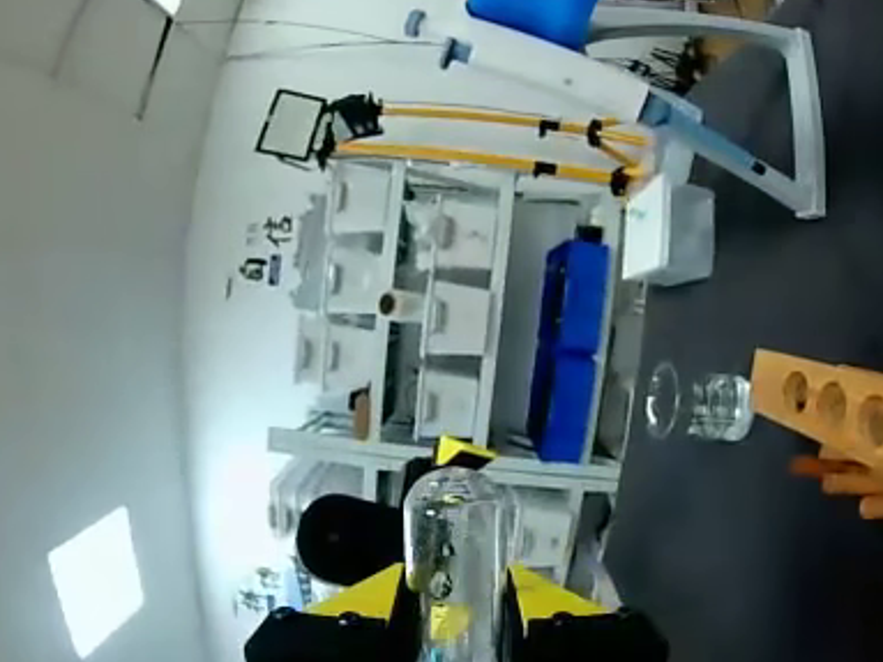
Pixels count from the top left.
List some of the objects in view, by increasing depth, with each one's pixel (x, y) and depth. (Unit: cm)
1. clear glass beaker: [708, 407], 36.4 cm
2. white box: [669, 227], 45.0 cm
3. blue plastic bin: [575, 287], 168.9 cm
4. white storage bin: [462, 234], 173.4 cm
5. white storage bin: [360, 192], 173.6 cm
6. white storage bin: [457, 317], 173.8 cm
7. blue plastic bin: [563, 384], 176.4 cm
8. white storage bin: [356, 277], 183.8 cm
9. white storage bin: [547, 527], 184.8 cm
10. white storage bin: [446, 402], 189.9 cm
11. metal shelving unit: [386, 448], 190.1 cm
12. white storage bin: [333, 356], 193.9 cm
13. white storage bin: [300, 483], 203.2 cm

